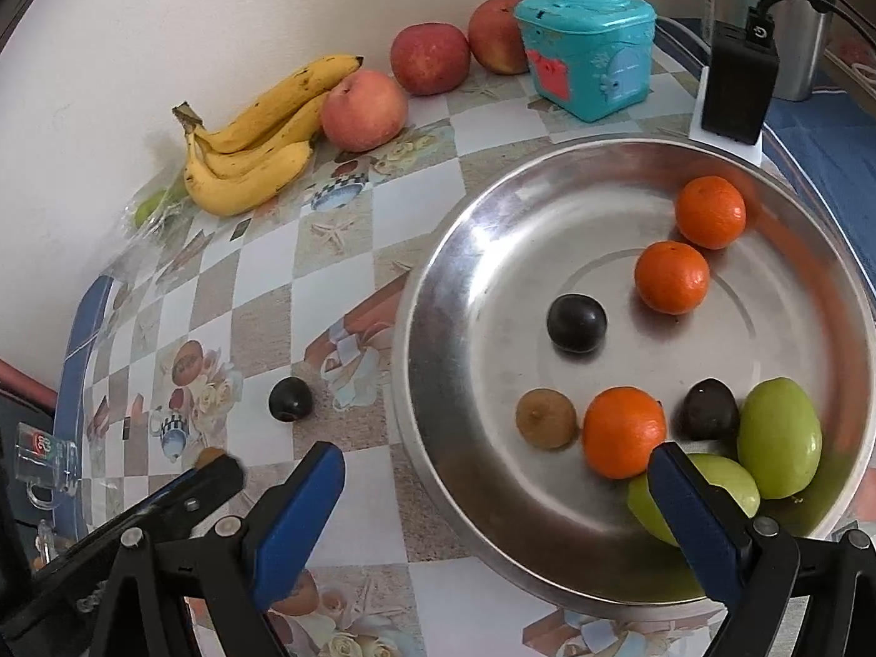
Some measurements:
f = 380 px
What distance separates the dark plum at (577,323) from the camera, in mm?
164
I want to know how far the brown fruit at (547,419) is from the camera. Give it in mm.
152
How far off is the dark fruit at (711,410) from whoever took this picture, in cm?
13.8
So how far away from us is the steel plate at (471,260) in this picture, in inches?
7.8
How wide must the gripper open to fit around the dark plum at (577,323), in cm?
2.7
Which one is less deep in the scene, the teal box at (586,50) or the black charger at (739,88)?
black charger
